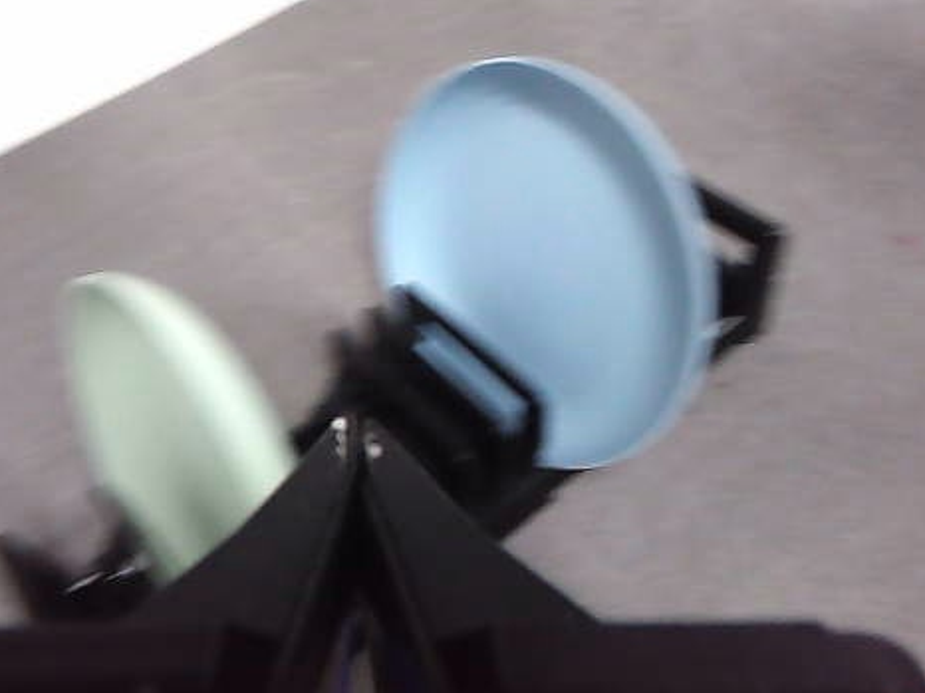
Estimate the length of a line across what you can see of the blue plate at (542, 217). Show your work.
True size ≈ 19.5 cm
Opposite edges: (425, 96), (687, 398)
Apparent size = √((687 - 425)² + (398 - 96)²) = 400 px
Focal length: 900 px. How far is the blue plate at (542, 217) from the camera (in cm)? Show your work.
Distance from the camera = focal length × true size / apparent size = 900 × 19.5 / 400 = 43.9 cm
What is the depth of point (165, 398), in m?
0.416
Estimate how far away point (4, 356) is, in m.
0.597
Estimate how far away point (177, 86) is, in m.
0.786
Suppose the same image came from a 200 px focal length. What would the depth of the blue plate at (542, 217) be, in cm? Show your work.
Distance from the camera = focal length × true size / apparent size = 200 × 19.5 / 400 = 9.8 cm
